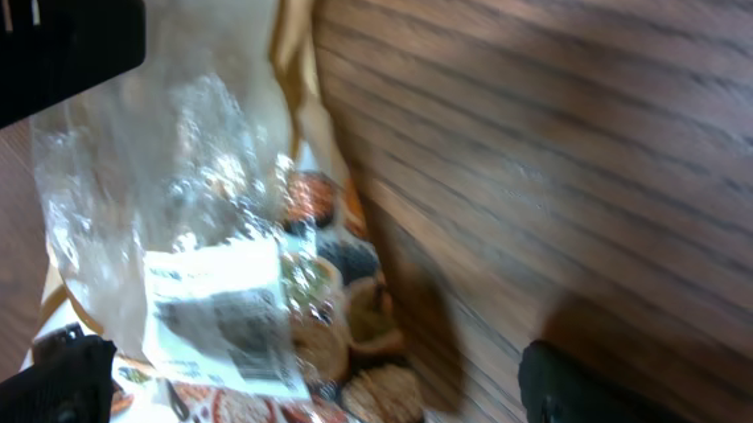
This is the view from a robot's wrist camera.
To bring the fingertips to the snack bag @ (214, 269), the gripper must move 2.7 centimetres left, 1.4 centimetres up and 1.5 centimetres forward.
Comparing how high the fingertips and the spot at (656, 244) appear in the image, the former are lower.
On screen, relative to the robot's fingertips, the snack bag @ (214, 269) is higher.
